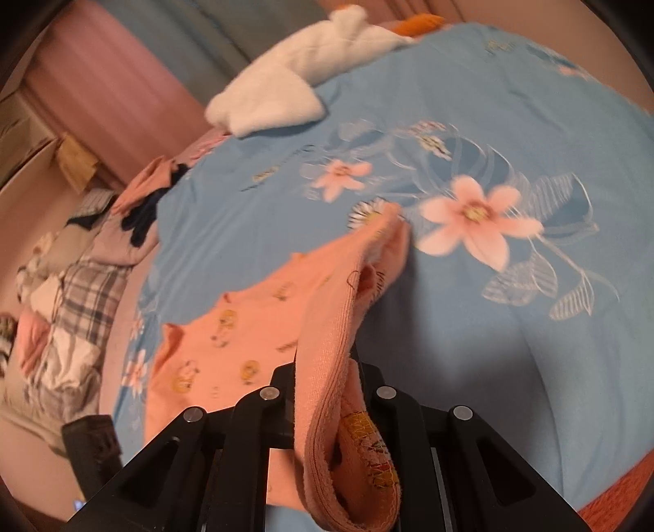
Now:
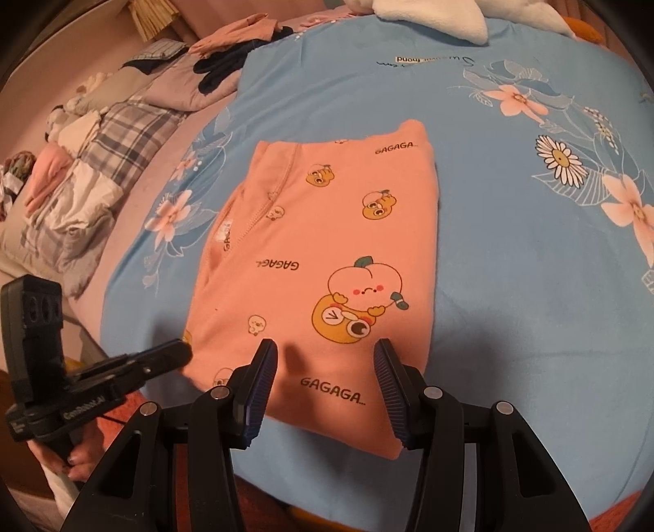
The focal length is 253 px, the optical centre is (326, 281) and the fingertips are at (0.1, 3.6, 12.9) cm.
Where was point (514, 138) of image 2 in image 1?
[332, 223]
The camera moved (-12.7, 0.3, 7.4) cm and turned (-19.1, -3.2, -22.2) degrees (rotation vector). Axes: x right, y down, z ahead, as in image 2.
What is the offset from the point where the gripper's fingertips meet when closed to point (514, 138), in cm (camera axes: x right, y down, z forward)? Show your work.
Same point in image 1: (332, 223)
Lens distortion: too large to triangulate
Estimated depth: about 17.1 cm
Right of the camera: about 19.0 cm
Down from the camera: about -14.3 cm
Offset = (right, down, depth) - fingertips = (19.0, -14.3, 17.1) - (0.1, 3.6, 12.9) = (18.9, -17.9, 4.2) cm
If I closed now, would that point be between the fingertips? no
